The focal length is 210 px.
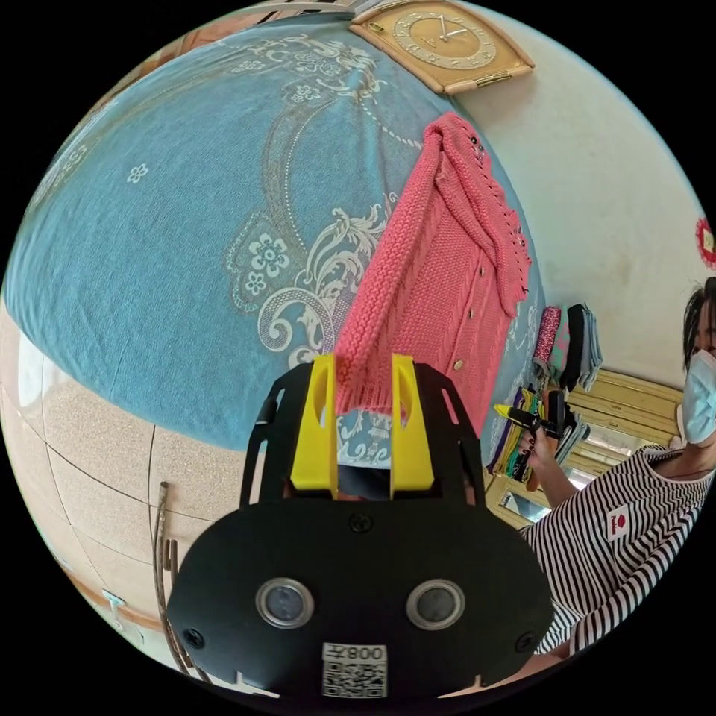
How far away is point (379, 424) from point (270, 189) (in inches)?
12.73

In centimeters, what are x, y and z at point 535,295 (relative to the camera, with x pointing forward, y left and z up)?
(78.9, -86.6, 33.8)

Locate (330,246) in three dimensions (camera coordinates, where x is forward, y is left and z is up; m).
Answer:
(0.209, 0.034, 0.130)

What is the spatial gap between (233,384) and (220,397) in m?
0.018

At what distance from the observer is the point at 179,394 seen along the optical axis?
0.485 feet

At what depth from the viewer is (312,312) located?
0.214 metres

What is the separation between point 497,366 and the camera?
0.518m

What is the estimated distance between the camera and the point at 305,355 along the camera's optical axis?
0.217m

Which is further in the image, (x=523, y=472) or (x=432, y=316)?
(x=523, y=472)

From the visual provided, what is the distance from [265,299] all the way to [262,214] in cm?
8.7

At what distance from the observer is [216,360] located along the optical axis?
166mm

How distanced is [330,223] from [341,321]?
11.5 centimetres

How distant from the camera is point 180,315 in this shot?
138 millimetres

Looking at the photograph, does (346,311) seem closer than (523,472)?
Yes

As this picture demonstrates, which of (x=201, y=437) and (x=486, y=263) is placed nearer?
(x=201, y=437)

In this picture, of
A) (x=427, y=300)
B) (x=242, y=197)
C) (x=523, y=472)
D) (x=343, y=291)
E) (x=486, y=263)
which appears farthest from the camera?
(x=523, y=472)

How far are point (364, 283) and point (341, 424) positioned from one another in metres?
0.172

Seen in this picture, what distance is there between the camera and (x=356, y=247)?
0.228m

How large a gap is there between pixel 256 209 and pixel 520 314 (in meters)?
0.868

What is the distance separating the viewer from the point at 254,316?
0.591ft

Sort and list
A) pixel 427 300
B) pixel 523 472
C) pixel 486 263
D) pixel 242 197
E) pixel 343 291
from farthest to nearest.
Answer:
pixel 523 472, pixel 486 263, pixel 427 300, pixel 343 291, pixel 242 197

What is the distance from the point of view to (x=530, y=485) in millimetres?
646

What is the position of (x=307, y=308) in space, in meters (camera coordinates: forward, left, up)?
(0.209, 0.055, 0.058)
